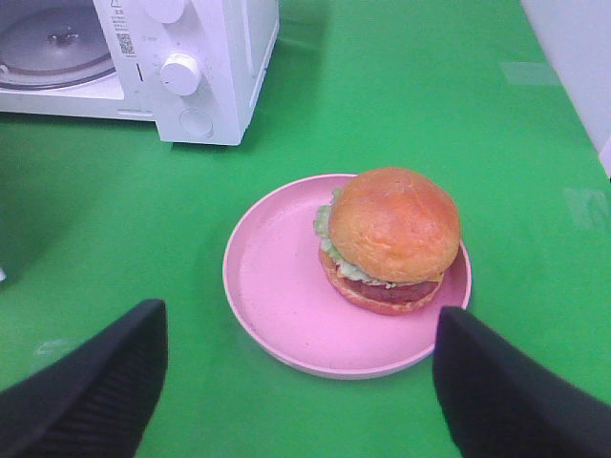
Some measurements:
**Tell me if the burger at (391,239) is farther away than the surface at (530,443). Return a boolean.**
True

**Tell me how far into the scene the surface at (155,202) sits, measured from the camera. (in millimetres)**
Roughly 497 millimetres from the viewpoint.

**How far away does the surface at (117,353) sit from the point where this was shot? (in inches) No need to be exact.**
Roughly 4 inches.

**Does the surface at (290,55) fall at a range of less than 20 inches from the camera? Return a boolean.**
False

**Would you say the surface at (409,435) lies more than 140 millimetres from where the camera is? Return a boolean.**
True

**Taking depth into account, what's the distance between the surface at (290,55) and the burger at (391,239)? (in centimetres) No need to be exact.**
About 42 centimetres, straight-line.

